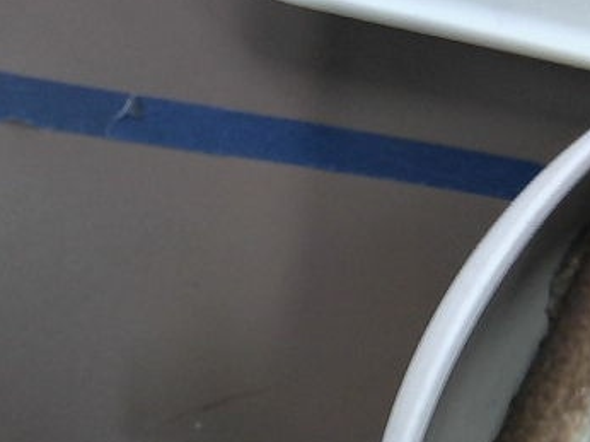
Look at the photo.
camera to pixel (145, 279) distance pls 17.5 centimeters
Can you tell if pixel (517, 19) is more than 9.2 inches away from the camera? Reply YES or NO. NO
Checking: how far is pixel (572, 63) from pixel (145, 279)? 10.9 centimeters
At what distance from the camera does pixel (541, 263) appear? 14.8 centimeters
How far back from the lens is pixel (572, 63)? 18.5 centimeters
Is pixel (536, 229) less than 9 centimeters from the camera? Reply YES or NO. NO
